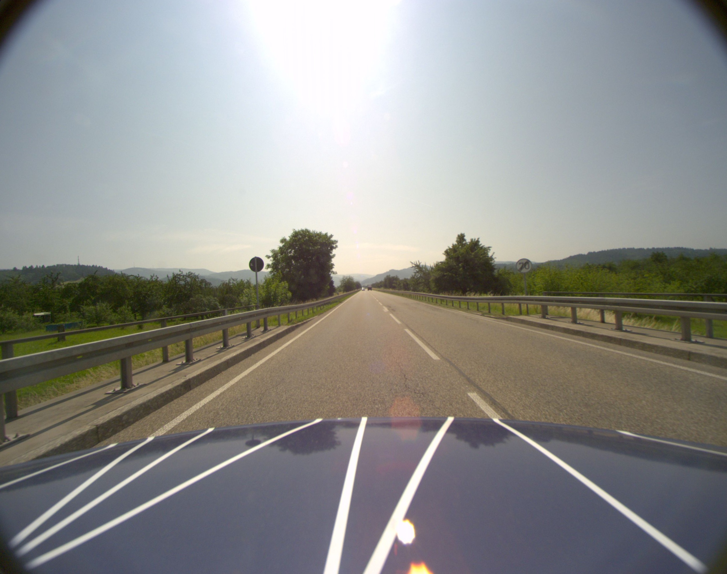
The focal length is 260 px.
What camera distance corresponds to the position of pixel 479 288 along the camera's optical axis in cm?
2645

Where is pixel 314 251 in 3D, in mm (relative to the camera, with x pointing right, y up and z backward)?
(-6025, 4600, -30401)

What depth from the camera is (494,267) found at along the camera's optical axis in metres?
27.9

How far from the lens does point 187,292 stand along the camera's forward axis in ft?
159

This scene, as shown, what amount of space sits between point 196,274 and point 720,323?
67.0m

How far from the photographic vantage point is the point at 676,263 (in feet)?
201

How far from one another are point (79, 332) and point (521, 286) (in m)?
66.8

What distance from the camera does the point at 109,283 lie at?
47.0m

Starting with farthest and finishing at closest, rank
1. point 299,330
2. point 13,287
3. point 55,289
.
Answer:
point 55,289, point 13,287, point 299,330

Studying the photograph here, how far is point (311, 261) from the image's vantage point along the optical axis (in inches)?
1221

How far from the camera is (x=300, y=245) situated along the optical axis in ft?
99.2

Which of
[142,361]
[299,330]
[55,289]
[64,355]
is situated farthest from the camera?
[55,289]

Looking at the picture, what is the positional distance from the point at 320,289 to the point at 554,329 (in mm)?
26829

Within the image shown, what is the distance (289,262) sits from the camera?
99.6 ft

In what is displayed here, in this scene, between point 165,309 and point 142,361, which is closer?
point 142,361

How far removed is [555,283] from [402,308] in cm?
2936

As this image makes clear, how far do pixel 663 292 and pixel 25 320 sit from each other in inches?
3132

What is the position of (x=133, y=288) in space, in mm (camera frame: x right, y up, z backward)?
(-44730, 332, -49374)

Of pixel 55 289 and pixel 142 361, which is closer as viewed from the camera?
pixel 142 361

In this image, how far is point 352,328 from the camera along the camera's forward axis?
437 inches

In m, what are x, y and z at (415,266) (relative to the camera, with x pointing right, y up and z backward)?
(8.18, 3.85, -41.24)

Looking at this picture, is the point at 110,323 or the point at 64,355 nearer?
the point at 64,355

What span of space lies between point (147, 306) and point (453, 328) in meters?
58.4
